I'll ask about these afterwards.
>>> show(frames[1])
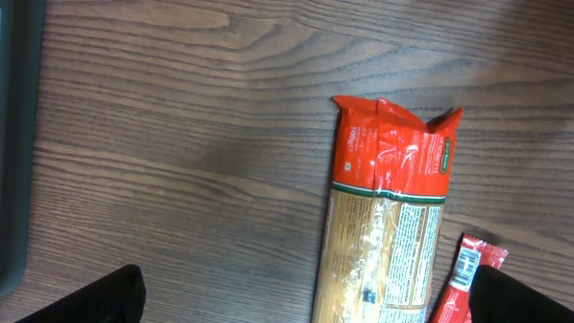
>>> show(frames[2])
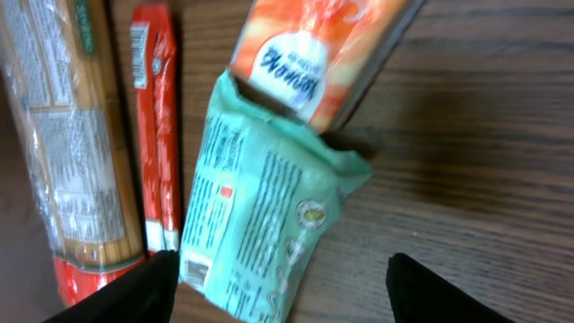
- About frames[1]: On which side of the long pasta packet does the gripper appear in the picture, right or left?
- left
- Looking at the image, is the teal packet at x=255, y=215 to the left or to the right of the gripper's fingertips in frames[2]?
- left
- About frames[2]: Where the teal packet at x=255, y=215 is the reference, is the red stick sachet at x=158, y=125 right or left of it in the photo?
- left
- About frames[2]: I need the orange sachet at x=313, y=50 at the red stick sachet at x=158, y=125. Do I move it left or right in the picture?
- left
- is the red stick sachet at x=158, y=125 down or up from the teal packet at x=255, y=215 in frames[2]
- up
